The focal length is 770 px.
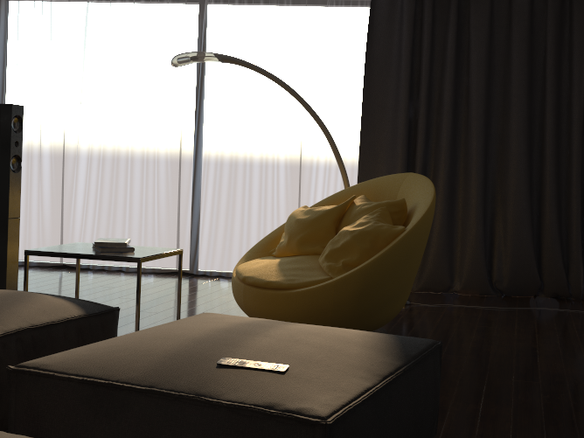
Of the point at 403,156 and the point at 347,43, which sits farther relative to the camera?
the point at 347,43

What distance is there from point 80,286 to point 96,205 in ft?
3.71

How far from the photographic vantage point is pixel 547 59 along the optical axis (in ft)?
19.5

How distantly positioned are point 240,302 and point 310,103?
2.65 m

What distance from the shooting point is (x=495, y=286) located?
6.31 meters

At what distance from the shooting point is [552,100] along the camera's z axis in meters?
5.95

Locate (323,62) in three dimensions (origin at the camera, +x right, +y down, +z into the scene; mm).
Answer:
(278, -1363, 6653)

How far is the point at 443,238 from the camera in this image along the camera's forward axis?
6273mm

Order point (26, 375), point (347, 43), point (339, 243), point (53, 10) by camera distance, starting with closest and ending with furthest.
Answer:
point (26, 375) < point (339, 243) < point (347, 43) < point (53, 10)

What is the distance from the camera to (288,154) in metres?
6.82

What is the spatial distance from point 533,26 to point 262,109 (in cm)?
245

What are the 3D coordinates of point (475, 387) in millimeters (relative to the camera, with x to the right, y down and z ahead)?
(865, 798, 3610)

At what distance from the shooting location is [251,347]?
2.44m

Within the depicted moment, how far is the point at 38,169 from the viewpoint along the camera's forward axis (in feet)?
24.0

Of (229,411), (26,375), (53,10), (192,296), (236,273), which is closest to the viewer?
(229,411)

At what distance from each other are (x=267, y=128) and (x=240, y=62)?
1476 mm

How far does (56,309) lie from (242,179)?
389cm

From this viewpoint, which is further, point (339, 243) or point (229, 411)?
point (339, 243)

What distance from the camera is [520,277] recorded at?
6230 millimetres

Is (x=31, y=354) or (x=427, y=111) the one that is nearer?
(x=31, y=354)

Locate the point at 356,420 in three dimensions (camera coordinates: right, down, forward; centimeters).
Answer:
(17, 54, 209)

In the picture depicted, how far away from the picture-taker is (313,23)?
6706mm

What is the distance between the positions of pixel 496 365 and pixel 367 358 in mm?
1829
